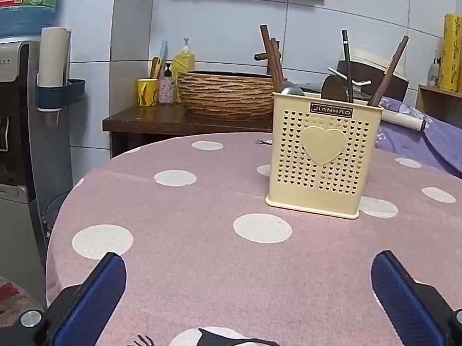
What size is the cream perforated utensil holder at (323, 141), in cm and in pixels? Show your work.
True span ≈ 12.9 cm
Edge pixels: (272, 148), (369, 163)
Span in pixels = sqrt((369 - 272)^2 + (163 - 148)^2) = 98 px
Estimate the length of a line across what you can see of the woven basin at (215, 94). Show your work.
True span ≈ 14.2 cm
Edge pixels: (223, 118), (226, 72)
Span in pixels = sqrt((226 - 223)^2 + (118 - 72)^2) = 46 px
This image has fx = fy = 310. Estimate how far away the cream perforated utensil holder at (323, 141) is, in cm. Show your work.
Distance from the camera = focal length * true span / span in pixels = 310 * 12.9 / 98 = 40.8 cm
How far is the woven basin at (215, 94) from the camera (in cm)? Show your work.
Distance from the camera = focal length * true span / span in pixels = 310 * 14.2 / 46 = 95.7 cm
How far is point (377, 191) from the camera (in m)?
0.50
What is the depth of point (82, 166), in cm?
100.5
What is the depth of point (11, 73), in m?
0.61
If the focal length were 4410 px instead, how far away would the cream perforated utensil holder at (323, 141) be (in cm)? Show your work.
Distance from the camera = focal length * true span / span in pixels = 4410 * 12.9 / 98 = 580.5 cm
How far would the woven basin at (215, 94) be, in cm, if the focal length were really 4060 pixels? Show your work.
Distance from the camera = focal length * true span / span in pixels = 4060 * 14.2 / 46 = 1253.3 cm
